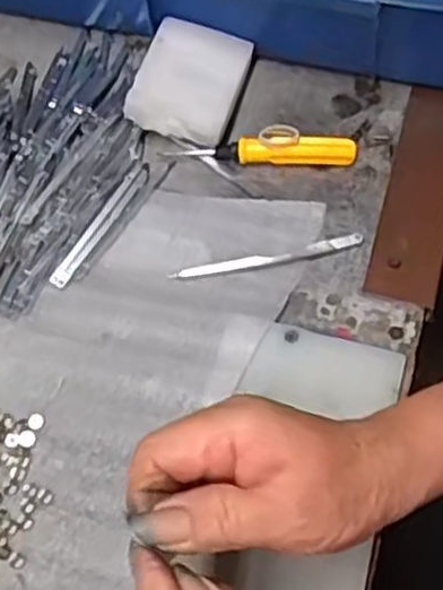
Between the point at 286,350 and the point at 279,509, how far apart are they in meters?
0.137

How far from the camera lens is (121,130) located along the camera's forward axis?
0.490m

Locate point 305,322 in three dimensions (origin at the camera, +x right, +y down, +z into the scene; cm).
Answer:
(4.5, 1.4, 42.9)

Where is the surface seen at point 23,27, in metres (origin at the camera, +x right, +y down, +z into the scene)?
(-0.134, -0.182, 0.555)

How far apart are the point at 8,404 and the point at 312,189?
8.04 inches

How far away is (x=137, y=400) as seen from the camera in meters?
0.407

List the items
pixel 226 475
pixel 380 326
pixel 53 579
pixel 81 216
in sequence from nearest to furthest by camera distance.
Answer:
pixel 226 475, pixel 53 579, pixel 380 326, pixel 81 216

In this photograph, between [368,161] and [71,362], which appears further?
[368,161]

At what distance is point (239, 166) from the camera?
482 mm

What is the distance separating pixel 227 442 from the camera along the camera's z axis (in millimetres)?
292

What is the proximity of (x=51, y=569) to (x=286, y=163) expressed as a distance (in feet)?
0.827

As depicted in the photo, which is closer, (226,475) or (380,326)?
(226,475)

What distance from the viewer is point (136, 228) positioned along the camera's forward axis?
467 millimetres

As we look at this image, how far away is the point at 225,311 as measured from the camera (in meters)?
0.426

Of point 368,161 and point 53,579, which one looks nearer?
point 53,579

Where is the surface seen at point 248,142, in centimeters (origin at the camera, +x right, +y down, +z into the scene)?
(1.6, -9.0, 47.5)

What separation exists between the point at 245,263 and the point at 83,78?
0.175m

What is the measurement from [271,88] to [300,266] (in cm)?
13.9

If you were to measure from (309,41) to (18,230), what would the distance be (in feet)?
0.673

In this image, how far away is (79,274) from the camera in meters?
0.450

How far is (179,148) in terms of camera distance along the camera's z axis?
0.492m

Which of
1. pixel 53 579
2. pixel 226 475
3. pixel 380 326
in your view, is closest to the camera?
pixel 226 475

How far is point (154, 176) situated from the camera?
485mm
